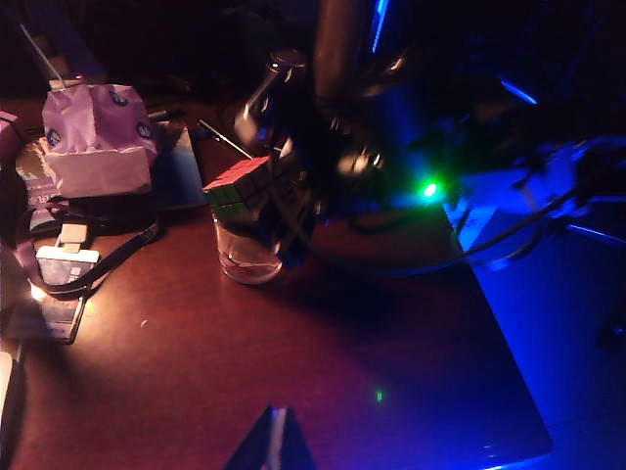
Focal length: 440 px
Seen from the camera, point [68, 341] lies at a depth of 17.1 inches.
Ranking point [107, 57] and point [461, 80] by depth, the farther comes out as point [107, 57].
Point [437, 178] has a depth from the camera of 12.2 inches.
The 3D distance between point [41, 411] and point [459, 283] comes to 17.8 inches.
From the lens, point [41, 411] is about 15.6 inches away.
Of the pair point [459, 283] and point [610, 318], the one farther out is point [610, 318].
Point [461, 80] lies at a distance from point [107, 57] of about 23.3 inches.
